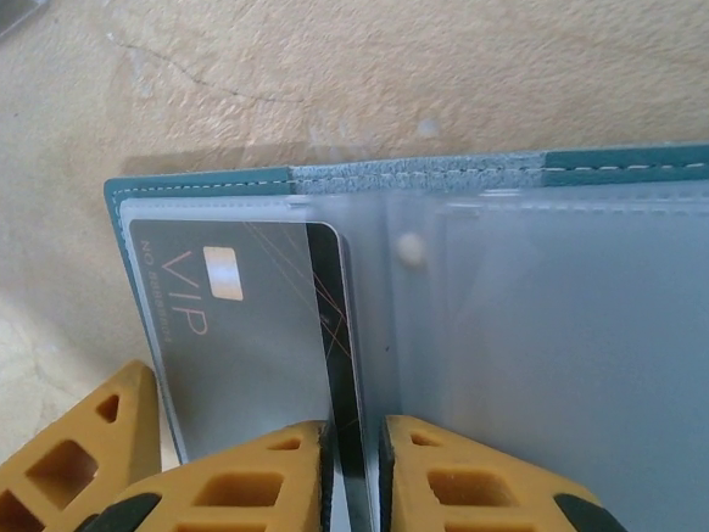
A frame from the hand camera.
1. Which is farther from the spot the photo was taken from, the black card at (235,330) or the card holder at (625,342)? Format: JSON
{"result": "black card"}
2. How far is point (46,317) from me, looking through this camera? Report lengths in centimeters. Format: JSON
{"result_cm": 16.9}
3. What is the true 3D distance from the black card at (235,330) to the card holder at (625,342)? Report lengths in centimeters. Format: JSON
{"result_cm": 7.4}
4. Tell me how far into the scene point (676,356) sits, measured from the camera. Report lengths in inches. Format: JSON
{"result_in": 2.6}
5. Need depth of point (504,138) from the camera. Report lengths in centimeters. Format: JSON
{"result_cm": 7.1}
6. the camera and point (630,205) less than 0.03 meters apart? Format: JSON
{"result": false}
